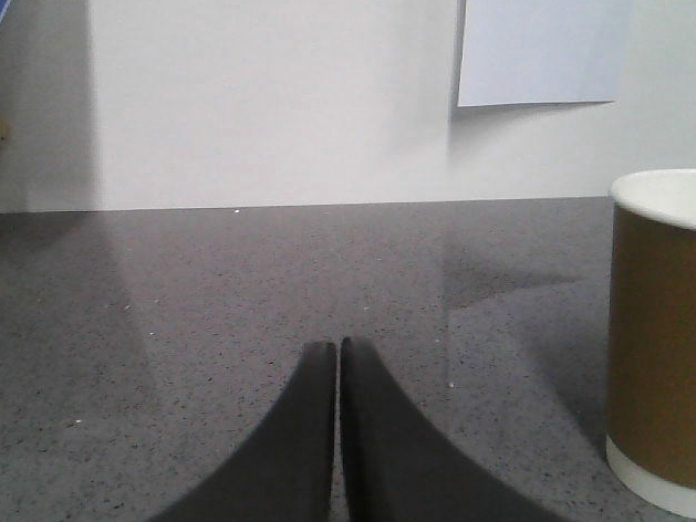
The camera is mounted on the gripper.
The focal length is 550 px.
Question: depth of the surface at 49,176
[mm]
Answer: 638 mm

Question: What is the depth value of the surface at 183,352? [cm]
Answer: 34.3 cm

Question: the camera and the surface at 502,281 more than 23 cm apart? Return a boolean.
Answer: true

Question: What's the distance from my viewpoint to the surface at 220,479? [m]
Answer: 0.069 m

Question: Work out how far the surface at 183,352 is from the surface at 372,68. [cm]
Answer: 39.3 cm

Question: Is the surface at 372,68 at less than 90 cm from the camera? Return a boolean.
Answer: true

